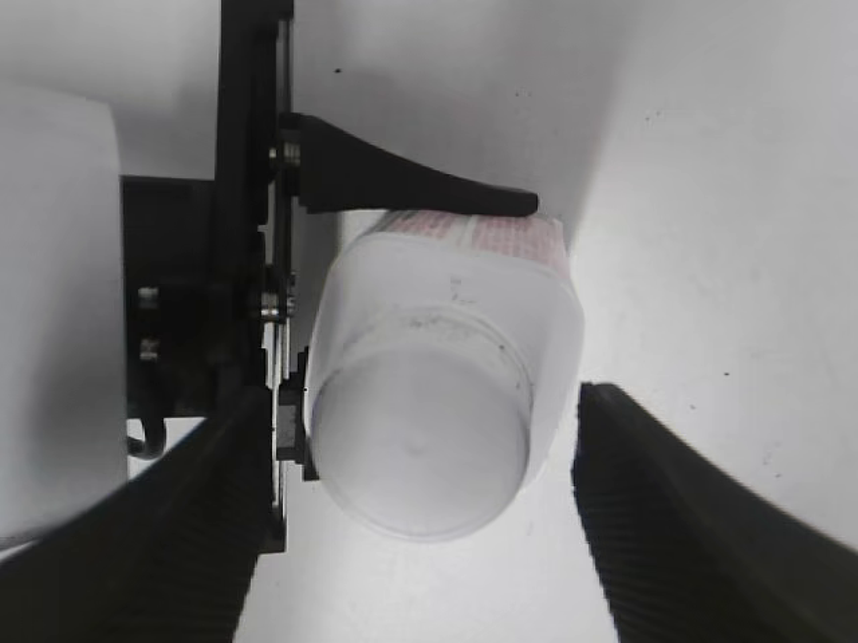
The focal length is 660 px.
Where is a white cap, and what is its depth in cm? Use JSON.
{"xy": [421, 418], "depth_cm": 11.4}
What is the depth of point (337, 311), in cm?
13.8
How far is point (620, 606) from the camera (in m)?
0.100
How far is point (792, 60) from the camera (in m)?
0.197
